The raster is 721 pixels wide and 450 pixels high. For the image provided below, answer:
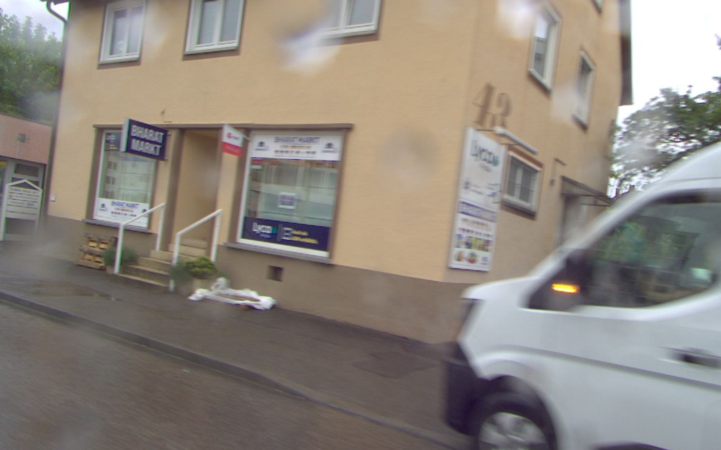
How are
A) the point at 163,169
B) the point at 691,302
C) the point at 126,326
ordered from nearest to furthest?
the point at 691,302 < the point at 126,326 < the point at 163,169

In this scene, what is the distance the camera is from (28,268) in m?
13.5

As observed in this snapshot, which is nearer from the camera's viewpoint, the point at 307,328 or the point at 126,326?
the point at 126,326

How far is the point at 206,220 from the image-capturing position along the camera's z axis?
11.7 meters

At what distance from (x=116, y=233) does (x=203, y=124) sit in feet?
12.8

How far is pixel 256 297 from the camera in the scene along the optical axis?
10722 millimetres

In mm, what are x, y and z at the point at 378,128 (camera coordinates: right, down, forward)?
(323, -1595, 9650)

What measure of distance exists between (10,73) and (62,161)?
2114cm

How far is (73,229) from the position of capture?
51.4 feet

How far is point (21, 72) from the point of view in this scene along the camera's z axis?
33.4 m

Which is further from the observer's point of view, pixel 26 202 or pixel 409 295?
pixel 26 202

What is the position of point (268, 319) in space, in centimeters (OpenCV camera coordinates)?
(-152, 154, 943)

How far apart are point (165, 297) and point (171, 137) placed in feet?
13.5

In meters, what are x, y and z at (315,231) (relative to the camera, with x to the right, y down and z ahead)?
(-0.81, 0.13, 10.46)

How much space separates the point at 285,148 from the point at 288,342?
455 cm

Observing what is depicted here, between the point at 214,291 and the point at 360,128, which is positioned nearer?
the point at 360,128

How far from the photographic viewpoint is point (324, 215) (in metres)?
11.0

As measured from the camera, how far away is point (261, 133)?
458 inches

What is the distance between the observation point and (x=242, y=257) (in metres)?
11.5

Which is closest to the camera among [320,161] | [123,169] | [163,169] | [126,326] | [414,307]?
[126,326]

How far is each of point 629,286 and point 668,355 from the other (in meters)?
0.46

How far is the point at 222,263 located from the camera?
11.9m

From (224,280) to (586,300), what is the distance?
911 centimetres
